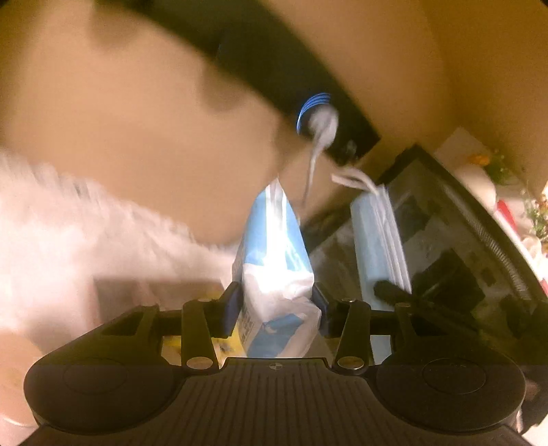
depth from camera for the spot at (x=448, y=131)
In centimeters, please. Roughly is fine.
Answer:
Close to 44 centimeters.
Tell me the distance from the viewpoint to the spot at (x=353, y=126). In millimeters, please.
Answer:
I'd estimate 329 millimeters.
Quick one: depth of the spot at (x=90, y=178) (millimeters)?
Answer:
I'd say 242 millimeters.
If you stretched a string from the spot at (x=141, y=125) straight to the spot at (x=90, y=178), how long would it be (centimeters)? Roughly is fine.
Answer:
The distance is about 9 centimeters.
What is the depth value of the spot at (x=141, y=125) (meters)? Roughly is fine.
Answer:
It's roughly 0.23 meters from the lens.
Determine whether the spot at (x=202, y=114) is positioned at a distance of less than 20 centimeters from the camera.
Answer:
no
